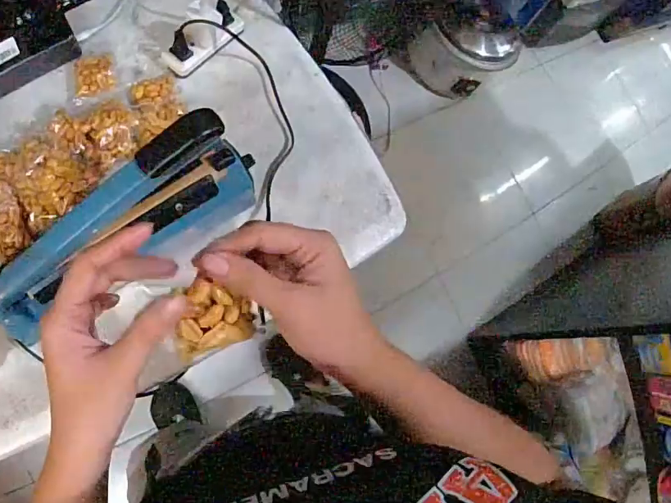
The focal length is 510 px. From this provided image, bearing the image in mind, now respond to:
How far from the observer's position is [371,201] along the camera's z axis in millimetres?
574

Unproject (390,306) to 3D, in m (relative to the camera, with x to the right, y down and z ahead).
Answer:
(0.147, 0.139, 1.306)

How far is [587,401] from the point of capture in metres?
1.006

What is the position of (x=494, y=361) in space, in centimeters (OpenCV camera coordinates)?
(40.8, 25.9, 119.7)

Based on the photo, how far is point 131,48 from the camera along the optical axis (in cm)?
55.0

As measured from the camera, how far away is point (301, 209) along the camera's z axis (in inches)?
21.74

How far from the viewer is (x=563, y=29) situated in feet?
4.944

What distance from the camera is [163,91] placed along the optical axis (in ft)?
1.757

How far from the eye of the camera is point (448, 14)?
1307mm

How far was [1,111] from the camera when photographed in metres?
0.485

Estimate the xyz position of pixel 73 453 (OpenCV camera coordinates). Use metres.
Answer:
(-0.129, 0.104, 0.216)

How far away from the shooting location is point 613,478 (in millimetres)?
967
